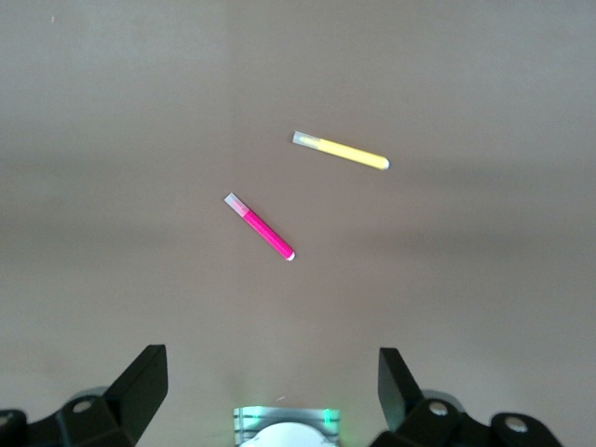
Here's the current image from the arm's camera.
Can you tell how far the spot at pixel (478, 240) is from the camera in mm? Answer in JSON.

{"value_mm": 528}

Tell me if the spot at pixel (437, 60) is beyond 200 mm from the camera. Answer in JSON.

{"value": true}

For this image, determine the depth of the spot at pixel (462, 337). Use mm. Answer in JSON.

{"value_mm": 592}

